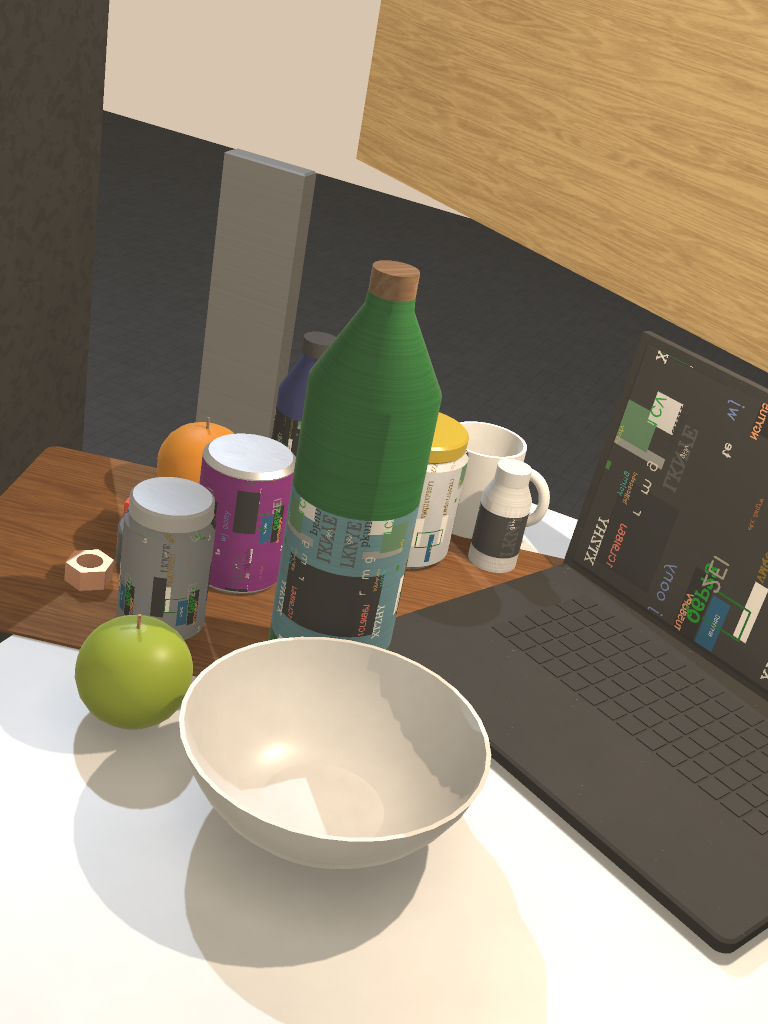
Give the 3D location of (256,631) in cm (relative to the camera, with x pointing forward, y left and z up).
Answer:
(94.5, 9.7, -9.1)

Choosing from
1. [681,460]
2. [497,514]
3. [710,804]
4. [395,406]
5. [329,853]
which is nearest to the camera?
[329,853]

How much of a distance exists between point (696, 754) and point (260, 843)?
1.130ft

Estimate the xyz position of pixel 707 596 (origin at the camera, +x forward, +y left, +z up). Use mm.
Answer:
(989, -258, -68)

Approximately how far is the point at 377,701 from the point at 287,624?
83 millimetres

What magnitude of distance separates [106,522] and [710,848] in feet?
1.808

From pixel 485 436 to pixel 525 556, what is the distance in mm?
123

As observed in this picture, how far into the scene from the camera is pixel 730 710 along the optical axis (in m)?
0.938

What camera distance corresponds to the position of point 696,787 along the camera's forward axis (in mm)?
852

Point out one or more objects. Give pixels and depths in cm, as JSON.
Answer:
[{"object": "can", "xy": [247, 509], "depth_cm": 94.4}, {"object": "laptop", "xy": [643, 649], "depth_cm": 99.3}]

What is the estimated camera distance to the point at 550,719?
0.891 m

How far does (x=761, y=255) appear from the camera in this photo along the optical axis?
4380mm

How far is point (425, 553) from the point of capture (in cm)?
105.5

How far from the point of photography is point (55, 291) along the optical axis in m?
1.314

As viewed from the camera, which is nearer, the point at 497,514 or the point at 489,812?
the point at 489,812

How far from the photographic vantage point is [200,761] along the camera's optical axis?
0.756 meters

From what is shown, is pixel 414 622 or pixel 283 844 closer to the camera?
pixel 283 844

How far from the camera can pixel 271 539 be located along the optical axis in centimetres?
96.8
